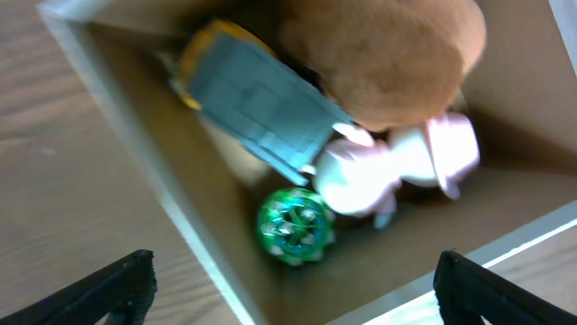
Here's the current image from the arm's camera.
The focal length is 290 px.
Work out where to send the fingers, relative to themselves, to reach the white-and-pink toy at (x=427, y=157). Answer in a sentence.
Go 3.2 inches right, 0.0 inches up and 3.3 inches forward.
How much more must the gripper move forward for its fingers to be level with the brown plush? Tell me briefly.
2.6 inches or so.
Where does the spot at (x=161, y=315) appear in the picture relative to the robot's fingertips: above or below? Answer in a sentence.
The spot at (x=161, y=315) appears below the robot's fingertips in the picture.
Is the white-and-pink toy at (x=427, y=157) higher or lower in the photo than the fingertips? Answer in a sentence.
The white-and-pink toy at (x=427, y=157) is higher in the photo.
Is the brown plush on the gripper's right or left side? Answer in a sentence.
I'd say right.
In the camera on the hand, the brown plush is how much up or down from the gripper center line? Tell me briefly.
Roughly 2.4 inches up.
